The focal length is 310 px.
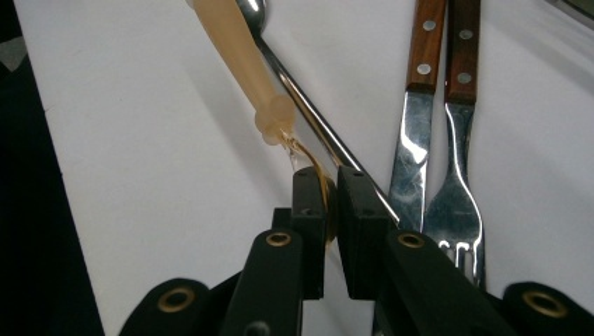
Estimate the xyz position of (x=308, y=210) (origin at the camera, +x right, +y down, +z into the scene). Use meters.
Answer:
(0.003, 0.011, 0.076)

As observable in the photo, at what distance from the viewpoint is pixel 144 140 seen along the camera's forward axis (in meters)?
0.161

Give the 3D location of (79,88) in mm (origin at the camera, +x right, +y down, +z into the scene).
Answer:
(-134, -49, 186)

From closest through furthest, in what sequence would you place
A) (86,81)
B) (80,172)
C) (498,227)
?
(498,227) < (80,172) < (86,81)

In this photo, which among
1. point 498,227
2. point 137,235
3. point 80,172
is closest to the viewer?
point 498,227

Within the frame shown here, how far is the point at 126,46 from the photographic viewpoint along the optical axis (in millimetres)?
195

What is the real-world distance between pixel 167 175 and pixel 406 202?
0.368ft

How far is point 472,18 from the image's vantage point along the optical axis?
0.487 feet

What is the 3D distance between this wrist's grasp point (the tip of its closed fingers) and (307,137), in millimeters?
40

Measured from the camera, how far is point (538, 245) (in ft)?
0.366

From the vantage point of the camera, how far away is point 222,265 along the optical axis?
5.03 inches

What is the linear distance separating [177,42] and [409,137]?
150 millimetres

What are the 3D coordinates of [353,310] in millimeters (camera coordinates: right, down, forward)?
(21, 53, 113)

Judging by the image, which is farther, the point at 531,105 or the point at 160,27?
the point at 160,27

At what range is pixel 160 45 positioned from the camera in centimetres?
19.0

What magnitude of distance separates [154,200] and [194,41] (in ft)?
0.336

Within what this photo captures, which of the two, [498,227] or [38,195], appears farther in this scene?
[38,195]

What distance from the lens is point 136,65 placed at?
0.187 meters

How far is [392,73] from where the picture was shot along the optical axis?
6.03 inches

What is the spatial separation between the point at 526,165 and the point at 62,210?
8.63 inches

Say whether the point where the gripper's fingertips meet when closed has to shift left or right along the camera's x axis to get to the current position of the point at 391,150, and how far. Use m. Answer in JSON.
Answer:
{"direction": "right", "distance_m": 0.034}

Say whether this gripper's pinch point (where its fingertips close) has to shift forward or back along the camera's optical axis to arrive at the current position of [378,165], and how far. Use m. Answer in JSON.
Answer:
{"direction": "forward", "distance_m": 0.022}

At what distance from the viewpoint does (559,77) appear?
138 millimetres

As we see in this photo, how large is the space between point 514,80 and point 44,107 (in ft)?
0.852

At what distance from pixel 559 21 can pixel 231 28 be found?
16.1cm

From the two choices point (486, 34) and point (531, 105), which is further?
point (486, 34)

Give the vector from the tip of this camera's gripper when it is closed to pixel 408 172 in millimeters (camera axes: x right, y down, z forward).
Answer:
(38, -5, 16)
